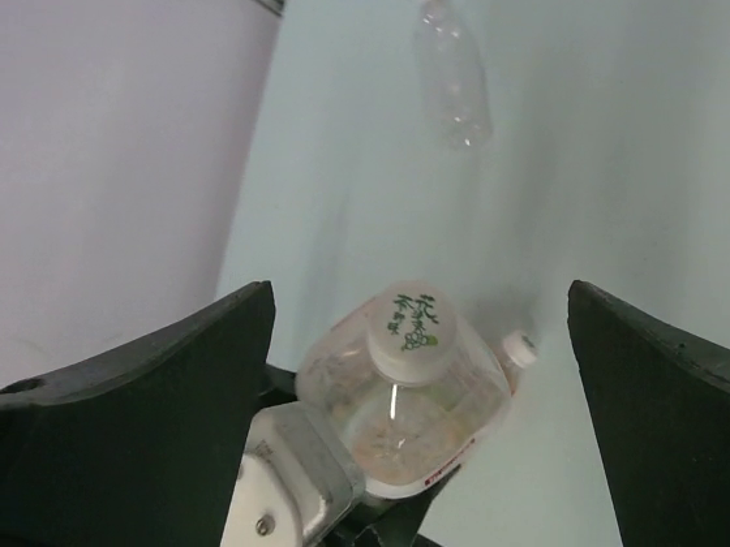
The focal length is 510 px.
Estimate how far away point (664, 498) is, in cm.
9.1
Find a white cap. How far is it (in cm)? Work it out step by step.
Position in the image: (412, 322)
Endpoints: (412, 281), (412, 384)
Size in the image = 384 - 281 = 103 px
Real size ≈ 3.4 cm
Depth = focal length · real size / size in the image = 510 · 3.4 / 103 = 16.8 cm
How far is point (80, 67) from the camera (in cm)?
68.2
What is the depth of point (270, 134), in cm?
81.0
